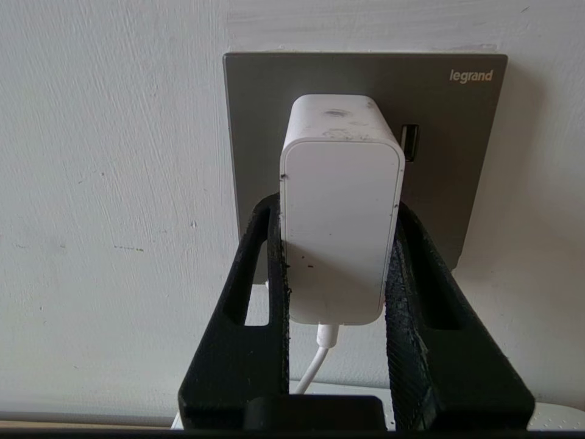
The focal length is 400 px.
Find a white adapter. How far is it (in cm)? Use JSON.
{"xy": [340, 207], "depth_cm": 10.1}
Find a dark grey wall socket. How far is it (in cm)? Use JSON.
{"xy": [454, 152], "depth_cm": 13.6}
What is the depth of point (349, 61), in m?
0.123
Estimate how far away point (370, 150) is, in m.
0.093
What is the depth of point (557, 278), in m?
0.168
